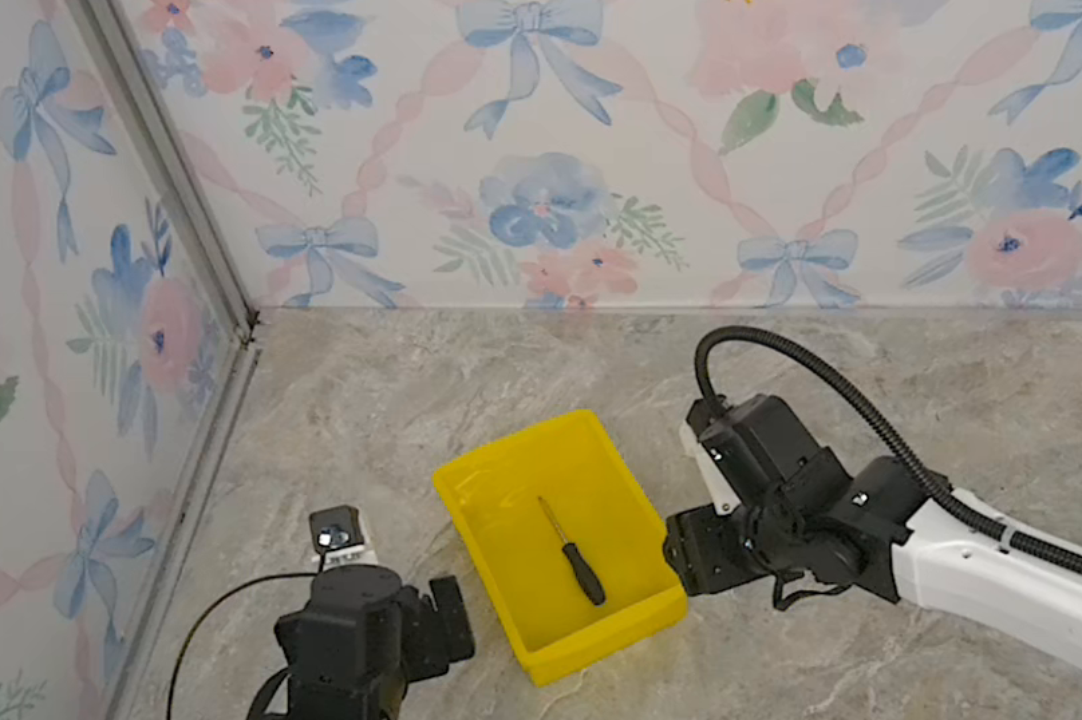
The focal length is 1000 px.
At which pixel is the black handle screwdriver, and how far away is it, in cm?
(589, 581), 97.7 cm
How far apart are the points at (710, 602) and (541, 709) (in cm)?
19.2
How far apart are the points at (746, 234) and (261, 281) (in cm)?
59.3
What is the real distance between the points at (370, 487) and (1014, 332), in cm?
77.5
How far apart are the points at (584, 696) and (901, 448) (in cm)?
45.9
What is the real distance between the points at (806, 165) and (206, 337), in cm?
74.0
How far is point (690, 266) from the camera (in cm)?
121.4
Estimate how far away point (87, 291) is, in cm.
95.7
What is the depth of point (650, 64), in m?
1.010
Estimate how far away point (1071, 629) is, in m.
0.526
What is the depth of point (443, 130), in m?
1.069
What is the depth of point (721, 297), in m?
1.251
